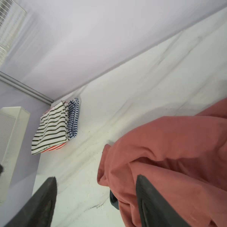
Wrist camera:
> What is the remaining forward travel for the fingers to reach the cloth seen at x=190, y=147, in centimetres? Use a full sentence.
To be level with the cloth seen at x=190, y=147, the gripper must still advance 11.6 centimetres.
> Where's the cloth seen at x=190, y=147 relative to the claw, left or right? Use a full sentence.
Aligning the TCP with the cloth seen at x=190, y=147 requires a shift to the right.
